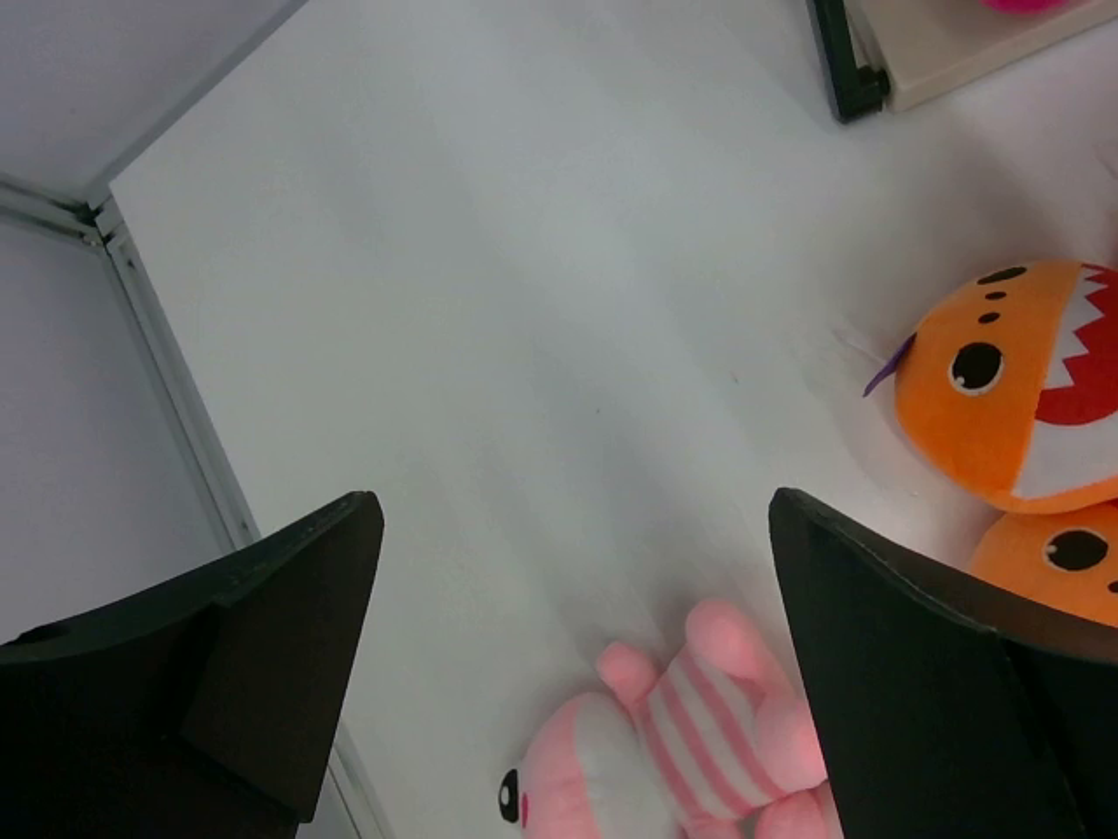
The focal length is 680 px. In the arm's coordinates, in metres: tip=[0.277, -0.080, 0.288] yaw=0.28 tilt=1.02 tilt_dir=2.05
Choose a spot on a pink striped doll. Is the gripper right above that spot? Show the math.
Pink striped doll: at (701, 743)
Going straight down, the gripper lands at: (722, 505)
Offset right in the picture ≈ -0.006 m
Offset up in the picture ≈ -0.116 m
Picture right, in the arm's axes = (cos(yaw), sin(yaw)) = (cos(0.28), sin(0.28)) = (0.961, 0.276)
Picture up, in the arm's axes = (-sin(yaw), cos(yaw)) = (-0.276, 0.961)
Move = offset right × picture right + offset up × picture up = -0.006 × (0.961, 0.276) + (-0.116) × (-0.276, 0.961) = (0.026, -0.113) m
Target = tip + move = (0.277, -0.080) + (0.026, -0.113) = (0.303, -0.193) m
Length of the move = √(0.026² + (-0.113)²) = 0.116 m
Lined up (within 0.02 m)? 0.116 ≥ 0.02, so no
